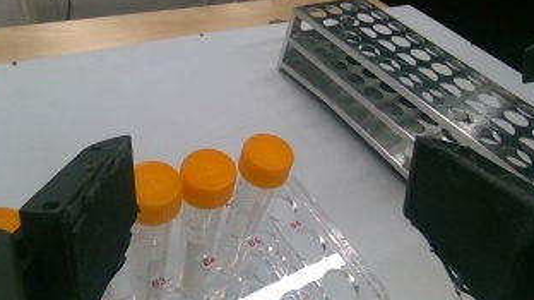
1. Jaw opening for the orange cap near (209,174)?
About 2 cm.
